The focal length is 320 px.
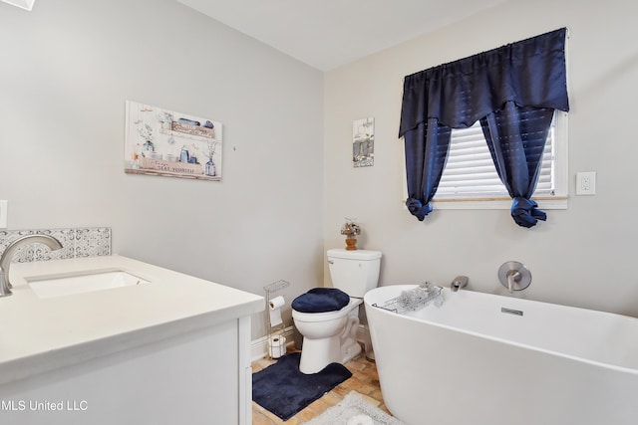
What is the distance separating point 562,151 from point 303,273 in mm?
2081

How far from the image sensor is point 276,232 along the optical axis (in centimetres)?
265

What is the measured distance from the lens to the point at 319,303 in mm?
2184

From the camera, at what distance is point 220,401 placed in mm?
754

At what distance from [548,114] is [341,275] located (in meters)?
1.75

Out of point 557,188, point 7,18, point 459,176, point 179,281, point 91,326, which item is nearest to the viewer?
point 91,326

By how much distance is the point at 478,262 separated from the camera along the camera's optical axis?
2.17m

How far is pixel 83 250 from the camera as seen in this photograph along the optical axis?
1.64m

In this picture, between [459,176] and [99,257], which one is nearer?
[99,257]

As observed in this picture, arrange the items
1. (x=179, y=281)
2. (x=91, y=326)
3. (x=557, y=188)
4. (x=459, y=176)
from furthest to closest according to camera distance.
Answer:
(x=459, y=176) > (x=557, y=188) > (x=179, y=281) > (x=91, y=326)

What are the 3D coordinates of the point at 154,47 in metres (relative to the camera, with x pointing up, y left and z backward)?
(1.00, 1.00, -1.93)

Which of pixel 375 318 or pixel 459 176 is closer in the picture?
pixel 375 318

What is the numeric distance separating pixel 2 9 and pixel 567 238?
3.10m

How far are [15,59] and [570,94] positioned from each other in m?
2.88

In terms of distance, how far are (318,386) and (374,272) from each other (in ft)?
3.10

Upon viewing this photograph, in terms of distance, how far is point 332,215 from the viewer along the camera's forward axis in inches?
119

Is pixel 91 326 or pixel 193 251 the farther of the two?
pixel 193 251

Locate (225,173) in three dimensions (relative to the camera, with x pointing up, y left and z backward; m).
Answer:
(0.28, 0.67, -2.29)

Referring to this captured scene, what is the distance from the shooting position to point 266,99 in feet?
8.45

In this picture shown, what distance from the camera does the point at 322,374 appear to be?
216 cm

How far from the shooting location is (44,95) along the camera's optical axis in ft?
5.06

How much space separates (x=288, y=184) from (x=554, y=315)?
6.64ft

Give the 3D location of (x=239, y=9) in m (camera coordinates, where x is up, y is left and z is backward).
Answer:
(1.37, 0.53, -2.14)
